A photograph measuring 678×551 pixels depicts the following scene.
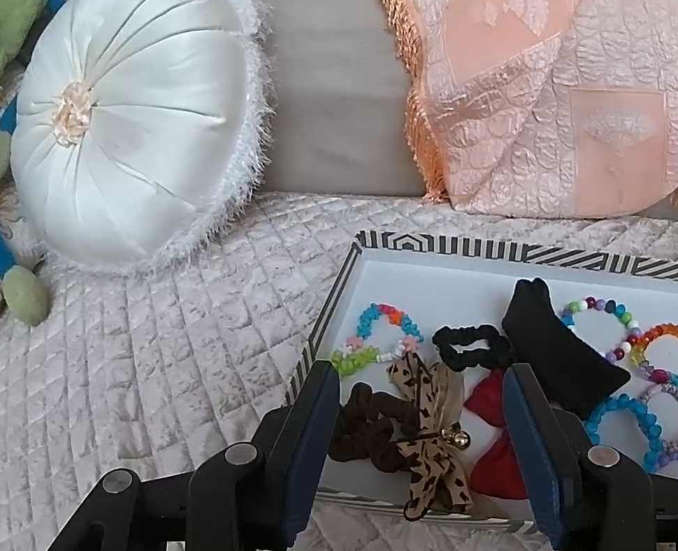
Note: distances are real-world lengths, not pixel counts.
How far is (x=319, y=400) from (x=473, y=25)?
37.6 cm

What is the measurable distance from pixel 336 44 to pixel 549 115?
0.243 m

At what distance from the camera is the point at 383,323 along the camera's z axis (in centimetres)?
34.3

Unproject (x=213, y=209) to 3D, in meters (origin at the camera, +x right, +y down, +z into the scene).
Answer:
(-0.127, -0.065, 0.416)

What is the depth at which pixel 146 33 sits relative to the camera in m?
0.356

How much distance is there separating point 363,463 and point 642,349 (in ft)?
0.743

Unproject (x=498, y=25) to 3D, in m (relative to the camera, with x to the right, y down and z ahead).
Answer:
(0.137, -0.233, 0.330)

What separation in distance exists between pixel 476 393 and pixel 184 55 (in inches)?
15.49

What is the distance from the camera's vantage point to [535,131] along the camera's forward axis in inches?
15.48

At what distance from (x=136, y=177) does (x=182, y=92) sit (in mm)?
93

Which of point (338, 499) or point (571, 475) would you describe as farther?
point (338, 499)

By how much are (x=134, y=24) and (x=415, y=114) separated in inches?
12.20

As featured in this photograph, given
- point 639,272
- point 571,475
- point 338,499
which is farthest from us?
point 639,272

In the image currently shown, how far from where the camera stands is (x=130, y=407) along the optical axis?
322mm

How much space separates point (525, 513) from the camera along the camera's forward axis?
0.204 meters

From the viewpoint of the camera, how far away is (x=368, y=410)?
260 mm

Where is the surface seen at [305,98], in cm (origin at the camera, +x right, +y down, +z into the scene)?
(-4.5, -20.5, 47.6)

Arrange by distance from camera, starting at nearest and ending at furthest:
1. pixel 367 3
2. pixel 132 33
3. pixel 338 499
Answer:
pixel 338 499
pixel 132 33
pixel 367 3

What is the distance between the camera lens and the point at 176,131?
14.92 inches

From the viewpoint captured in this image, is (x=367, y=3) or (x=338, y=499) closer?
(x=338, y=499)

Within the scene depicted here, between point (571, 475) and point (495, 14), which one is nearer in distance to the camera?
point (571, 475)

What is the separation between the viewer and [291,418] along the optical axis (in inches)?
3.63

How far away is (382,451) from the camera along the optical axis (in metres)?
0.245
